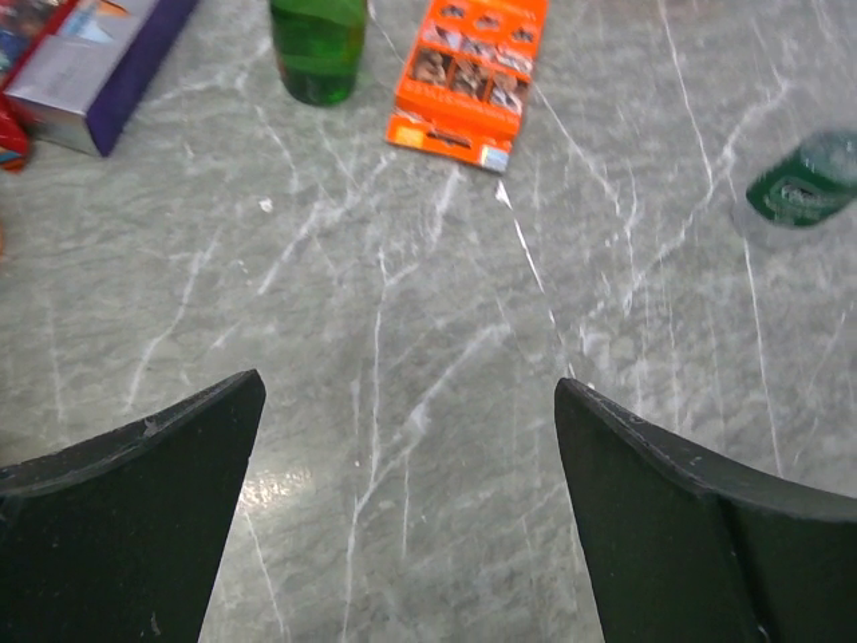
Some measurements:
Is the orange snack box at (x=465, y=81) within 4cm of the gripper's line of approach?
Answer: No.
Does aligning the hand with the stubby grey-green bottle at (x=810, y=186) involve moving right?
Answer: Yes.
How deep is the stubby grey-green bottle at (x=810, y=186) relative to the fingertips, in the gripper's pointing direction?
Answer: Approximately 23cm.
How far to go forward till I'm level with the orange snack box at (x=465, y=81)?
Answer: Approximately 33cm.
